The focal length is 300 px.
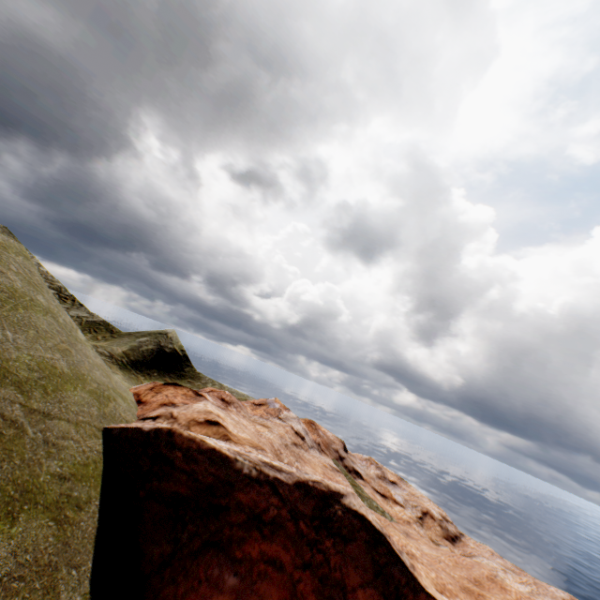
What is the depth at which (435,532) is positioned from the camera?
29016mm

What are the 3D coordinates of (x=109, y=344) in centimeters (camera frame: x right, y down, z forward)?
(-1886, 440, 2966)

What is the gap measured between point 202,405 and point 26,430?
25.5 feet

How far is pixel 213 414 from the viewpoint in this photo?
1442cm

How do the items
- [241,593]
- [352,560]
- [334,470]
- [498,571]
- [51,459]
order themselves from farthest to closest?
1. [498,571]
2. [334,470]
3. [352,560]
4. [241,593]
5. [51,459]

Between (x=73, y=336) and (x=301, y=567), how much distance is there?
13.2m

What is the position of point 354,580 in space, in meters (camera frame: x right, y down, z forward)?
(1.91, 9.76, 10.43)

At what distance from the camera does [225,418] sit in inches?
618

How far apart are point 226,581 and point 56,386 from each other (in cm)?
855

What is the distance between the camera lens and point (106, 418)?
11.8 metres

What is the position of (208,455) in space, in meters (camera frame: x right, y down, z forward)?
(-3.46, 5.87, 11.35)

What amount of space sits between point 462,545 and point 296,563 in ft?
96.3

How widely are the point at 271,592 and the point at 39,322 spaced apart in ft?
41.4

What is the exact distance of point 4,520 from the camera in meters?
7.04

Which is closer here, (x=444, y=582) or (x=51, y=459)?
(x=51, y=459)

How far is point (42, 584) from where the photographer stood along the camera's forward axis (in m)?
7.04

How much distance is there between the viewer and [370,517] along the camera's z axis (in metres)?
11.6

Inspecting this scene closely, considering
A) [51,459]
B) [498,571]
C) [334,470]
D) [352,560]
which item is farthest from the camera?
[498,571]

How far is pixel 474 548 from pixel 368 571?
29.3m

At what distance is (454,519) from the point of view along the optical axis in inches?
2805

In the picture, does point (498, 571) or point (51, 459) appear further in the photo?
point (498, 571)

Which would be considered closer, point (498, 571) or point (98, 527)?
point (98, 527)

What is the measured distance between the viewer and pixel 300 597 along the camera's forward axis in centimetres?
988
